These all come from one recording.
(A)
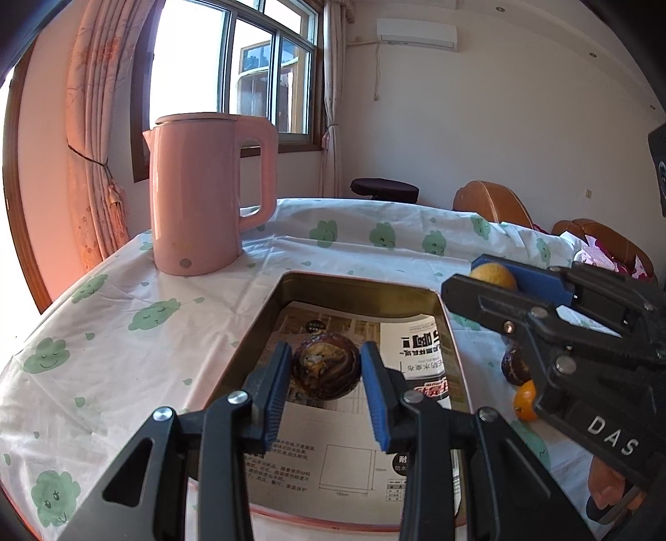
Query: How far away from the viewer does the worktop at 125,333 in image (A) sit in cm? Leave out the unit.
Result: 20.4
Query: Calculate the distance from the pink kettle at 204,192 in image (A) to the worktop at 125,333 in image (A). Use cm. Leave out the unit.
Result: 19.4
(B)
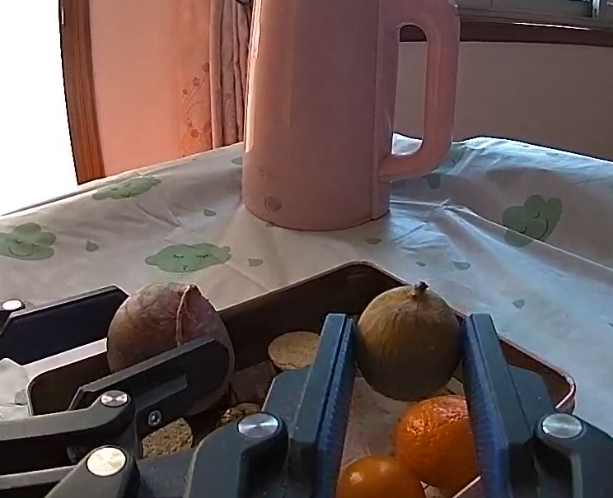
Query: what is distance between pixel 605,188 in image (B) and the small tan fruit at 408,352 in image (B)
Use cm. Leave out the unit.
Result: 33.7
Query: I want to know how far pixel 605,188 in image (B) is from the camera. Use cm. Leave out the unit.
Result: 35.7
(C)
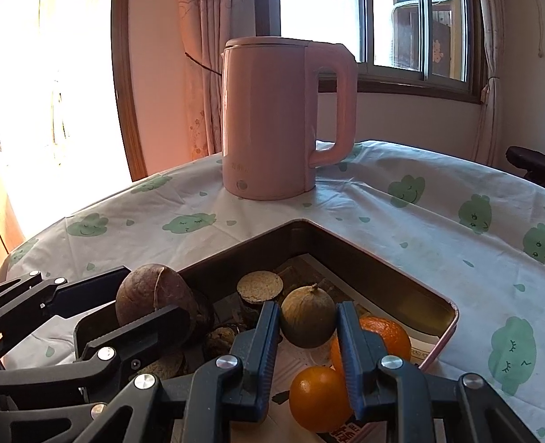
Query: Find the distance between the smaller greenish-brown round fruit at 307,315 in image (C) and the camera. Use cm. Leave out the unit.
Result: 10.8
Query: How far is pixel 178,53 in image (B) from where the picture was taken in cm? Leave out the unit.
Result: 98.1
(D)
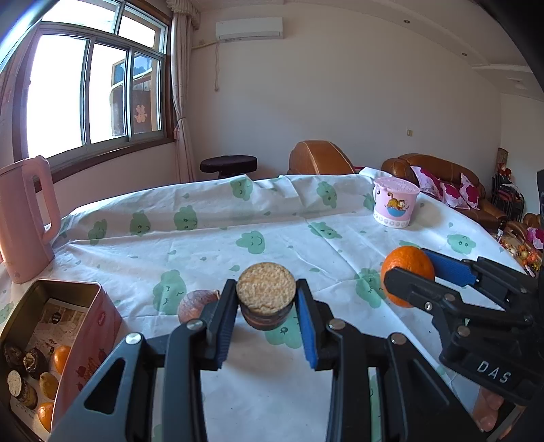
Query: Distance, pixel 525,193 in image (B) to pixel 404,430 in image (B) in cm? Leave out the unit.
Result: 27.7
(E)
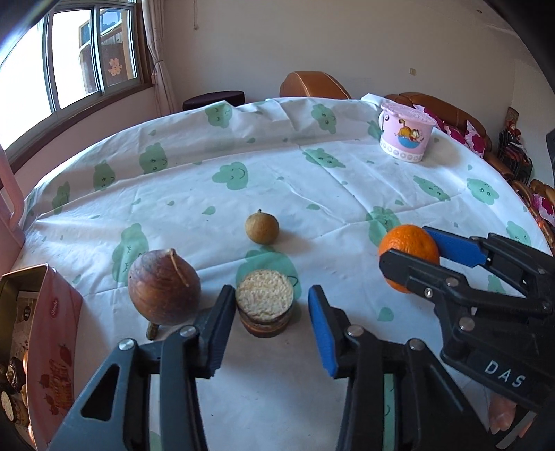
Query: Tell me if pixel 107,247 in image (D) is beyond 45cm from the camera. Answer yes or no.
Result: No.
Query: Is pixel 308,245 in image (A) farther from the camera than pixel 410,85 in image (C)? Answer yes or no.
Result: No.
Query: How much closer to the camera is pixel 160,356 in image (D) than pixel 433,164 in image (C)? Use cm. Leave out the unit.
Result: 25.2
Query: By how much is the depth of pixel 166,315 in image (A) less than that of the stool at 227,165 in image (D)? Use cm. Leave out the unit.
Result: 167.9
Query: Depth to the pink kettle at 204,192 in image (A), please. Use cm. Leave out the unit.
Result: 28.1
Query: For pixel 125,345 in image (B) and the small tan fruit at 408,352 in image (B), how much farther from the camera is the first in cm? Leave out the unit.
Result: 5.2
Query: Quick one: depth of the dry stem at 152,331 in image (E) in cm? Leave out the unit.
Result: 11.6
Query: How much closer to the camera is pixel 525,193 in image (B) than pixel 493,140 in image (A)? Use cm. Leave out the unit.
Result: 137.3
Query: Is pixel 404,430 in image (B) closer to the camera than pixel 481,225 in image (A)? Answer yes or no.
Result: Yes.
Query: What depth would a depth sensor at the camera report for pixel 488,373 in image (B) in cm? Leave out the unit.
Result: 9.2
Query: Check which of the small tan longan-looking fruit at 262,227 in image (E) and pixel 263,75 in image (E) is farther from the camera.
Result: pixel 263,75 in image (E)
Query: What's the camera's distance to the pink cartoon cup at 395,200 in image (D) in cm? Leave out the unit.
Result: 33.9
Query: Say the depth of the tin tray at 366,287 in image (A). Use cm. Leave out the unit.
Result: 23.9
